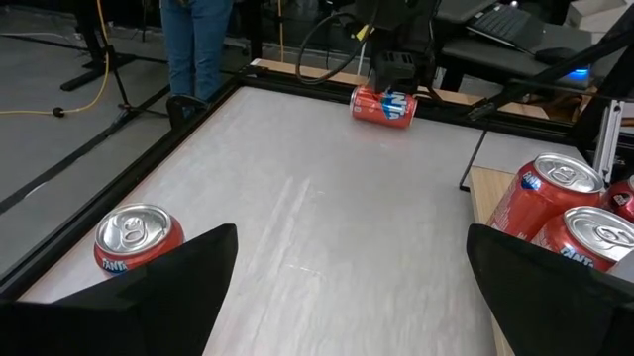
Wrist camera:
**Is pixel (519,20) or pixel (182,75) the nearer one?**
pixel (519,20)

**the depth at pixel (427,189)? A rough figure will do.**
roughly 0.50 m

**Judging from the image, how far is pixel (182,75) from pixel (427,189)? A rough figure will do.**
roughly 1.69 m

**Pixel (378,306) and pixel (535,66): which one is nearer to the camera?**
pixel (378,306)

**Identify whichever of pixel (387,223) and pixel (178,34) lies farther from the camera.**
pixel (178,34)

